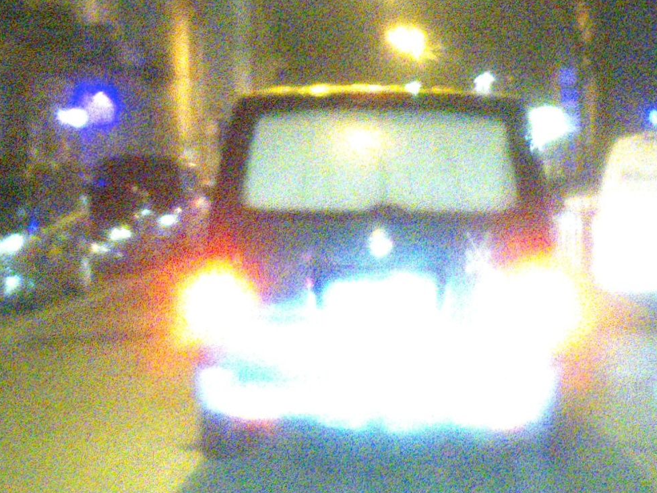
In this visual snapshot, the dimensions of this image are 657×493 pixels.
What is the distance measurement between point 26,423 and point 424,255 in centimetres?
425

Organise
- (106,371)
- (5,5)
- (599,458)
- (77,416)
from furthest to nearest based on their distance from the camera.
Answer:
1. (5,5)
2. (106,371)
3. (77,416)
4. (599,458)

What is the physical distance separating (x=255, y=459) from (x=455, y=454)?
99 centimetres

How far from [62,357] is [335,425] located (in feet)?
31.6

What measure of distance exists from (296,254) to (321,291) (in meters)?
0.21

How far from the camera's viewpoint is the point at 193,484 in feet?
36.9

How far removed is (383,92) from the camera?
11095mm

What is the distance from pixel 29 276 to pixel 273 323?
627 inches

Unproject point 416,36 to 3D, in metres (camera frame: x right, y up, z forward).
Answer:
(0.42, 0.99, 10.94)

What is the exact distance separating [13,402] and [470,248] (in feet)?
19.5

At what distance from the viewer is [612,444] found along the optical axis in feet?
42.8

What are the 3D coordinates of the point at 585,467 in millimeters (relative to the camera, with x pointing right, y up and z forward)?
(1332, -1134, 11941)

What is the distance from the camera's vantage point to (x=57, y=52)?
173 feet

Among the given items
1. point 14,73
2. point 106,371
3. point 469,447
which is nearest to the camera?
point 469,447

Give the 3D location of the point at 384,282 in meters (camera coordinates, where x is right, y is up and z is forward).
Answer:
(0.26, -0.17, 10.99)

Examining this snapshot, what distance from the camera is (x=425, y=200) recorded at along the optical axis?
10981mm

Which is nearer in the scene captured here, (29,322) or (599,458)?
(599,458)

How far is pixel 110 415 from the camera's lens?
49.7 ft

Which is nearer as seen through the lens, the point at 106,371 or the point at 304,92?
the point at 304,92

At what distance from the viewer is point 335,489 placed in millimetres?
10905

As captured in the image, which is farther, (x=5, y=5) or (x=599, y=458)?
(x=5, y=5)

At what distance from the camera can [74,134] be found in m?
57.4

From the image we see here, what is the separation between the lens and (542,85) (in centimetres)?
1104
